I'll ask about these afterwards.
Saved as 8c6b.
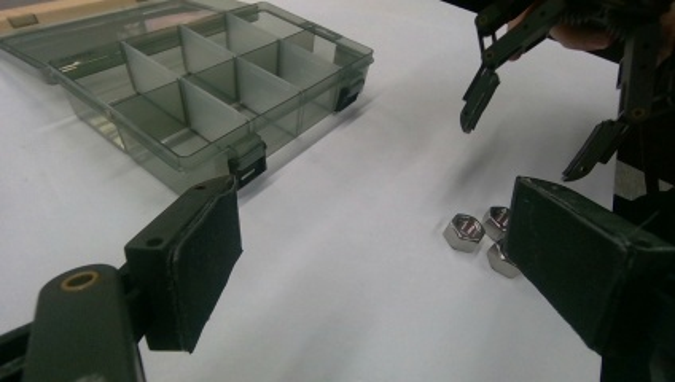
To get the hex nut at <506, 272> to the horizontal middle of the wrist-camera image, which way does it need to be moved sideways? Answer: left
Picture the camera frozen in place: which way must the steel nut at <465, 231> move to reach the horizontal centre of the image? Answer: left
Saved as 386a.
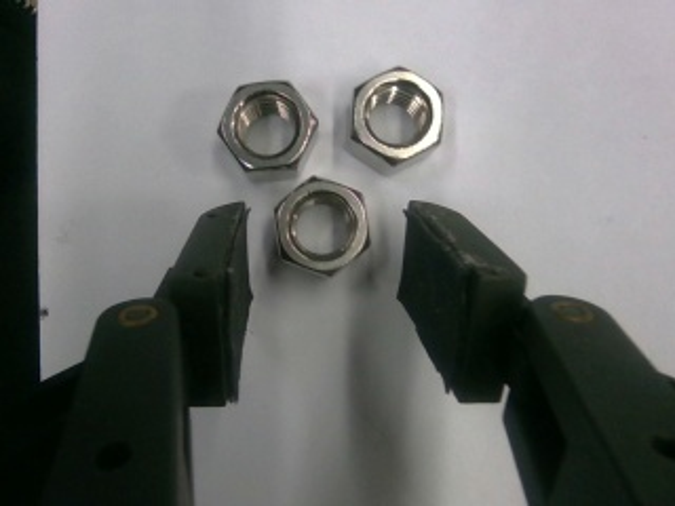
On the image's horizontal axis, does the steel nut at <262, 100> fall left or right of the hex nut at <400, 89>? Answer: left
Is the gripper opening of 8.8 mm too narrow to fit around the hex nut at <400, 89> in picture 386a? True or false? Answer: true
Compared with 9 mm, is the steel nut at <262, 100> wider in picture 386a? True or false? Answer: true
